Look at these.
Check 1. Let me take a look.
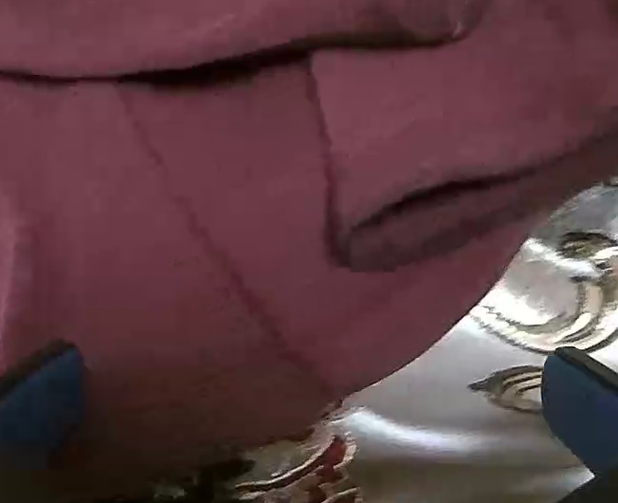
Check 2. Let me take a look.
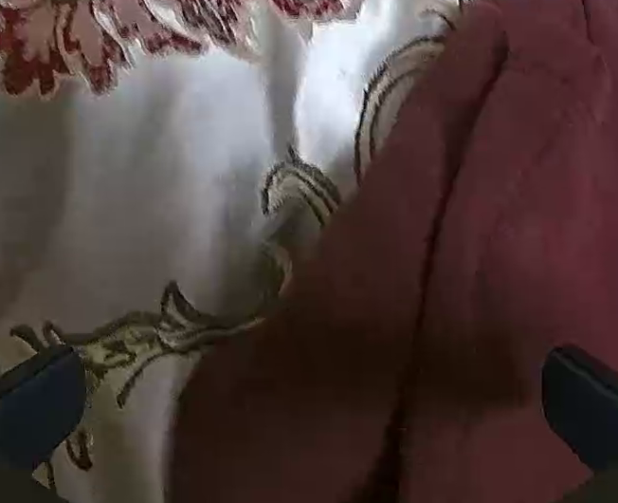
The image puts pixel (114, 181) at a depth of 18 cm.
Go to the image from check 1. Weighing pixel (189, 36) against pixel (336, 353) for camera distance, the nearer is pixel (336, 353).
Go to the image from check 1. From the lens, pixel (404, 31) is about 20 cm away.
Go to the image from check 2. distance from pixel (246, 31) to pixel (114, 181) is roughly 6 cm
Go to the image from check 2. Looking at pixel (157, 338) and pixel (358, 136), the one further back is pixel (358, 136).
